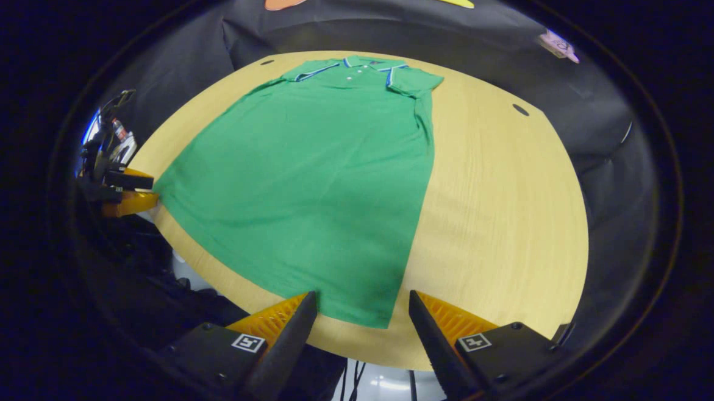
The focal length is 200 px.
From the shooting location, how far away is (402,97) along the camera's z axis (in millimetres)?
297

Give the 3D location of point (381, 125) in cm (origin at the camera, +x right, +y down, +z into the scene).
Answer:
(3.4, -11.8, 25.1)

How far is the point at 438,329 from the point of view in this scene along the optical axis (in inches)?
3.06

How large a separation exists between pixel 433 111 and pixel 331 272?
307 millimetres

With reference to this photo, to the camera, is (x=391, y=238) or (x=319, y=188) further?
(x=319, y=188)

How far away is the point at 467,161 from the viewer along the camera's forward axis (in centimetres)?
22.1

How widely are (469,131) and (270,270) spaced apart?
0.337 metres

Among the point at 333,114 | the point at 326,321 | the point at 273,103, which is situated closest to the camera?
the point at 326,321

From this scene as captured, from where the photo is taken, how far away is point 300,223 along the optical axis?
0.176 metres

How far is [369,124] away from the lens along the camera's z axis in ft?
0.821

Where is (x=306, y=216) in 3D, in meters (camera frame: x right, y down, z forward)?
(-0.048, 0.017, 0.179)

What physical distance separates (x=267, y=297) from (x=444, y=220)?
187 mm

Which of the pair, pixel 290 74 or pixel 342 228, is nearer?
pixel 342 228

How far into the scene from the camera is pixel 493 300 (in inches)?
5.21

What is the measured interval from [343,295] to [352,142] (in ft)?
0.626

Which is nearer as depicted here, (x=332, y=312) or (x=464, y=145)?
(x=332, y=312)

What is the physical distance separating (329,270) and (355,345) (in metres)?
0.081

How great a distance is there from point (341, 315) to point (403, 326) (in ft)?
0.177

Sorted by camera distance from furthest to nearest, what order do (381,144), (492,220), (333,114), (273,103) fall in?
(273,103)
(333,114)
(381,144)
(492,220)

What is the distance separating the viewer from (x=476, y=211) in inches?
7.23

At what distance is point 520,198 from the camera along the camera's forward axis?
0.635 feet

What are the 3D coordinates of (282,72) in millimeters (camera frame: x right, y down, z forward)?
(-204, -399, 391)

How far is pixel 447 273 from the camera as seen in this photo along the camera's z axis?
0.151m
